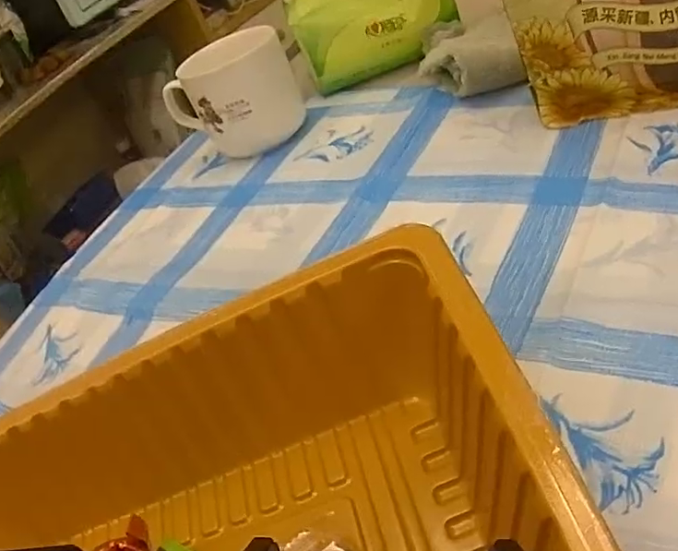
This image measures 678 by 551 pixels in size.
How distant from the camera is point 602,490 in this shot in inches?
8.95

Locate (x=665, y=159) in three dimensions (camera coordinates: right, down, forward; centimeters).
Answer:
(18.3, -7.2, 35.8)

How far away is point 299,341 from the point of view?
0.916ft

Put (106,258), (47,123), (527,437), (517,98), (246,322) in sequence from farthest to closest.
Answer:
1. (47,123)
2. (106,258)
3. (517,98)
4. (246,322)
5. (527,437)

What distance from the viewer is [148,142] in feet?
4.134

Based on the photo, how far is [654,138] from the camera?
0.377 m

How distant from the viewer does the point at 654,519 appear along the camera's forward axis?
0.210 metres

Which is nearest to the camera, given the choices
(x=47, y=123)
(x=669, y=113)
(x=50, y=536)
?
(x=50, y=536)

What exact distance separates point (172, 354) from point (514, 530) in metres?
0.153

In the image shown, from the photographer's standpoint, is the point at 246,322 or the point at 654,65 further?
the point at 654,65

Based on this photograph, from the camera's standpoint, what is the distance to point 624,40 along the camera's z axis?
0.370 meters

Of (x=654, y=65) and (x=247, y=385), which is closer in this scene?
(x=247, y=385)

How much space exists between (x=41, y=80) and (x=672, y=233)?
0.908 m

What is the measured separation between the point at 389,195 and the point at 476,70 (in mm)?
123

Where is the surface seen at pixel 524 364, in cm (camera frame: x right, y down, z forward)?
(7.9, 3.7, 28.5)

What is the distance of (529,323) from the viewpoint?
30.2 centimetres

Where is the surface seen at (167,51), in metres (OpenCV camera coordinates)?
(-0.307, -0.409, 1.172)

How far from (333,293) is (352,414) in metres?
0.057

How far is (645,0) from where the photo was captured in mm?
352

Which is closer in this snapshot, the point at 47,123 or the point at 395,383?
the point at 395,383

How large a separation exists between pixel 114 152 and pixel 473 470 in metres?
1.301

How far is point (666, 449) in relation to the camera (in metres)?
0.229

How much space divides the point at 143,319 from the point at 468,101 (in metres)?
0.270
